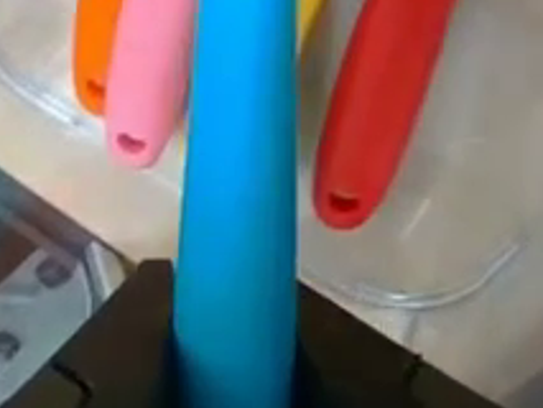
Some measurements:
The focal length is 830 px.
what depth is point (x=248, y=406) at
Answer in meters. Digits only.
0.077

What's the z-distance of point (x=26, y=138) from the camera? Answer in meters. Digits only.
0.224

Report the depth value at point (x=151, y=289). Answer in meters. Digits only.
0.093

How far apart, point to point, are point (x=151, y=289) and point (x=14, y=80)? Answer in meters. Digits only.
0.139

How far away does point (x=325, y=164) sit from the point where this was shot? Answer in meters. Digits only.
0.181

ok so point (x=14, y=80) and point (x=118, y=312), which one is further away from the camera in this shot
point (x=14, y=80)

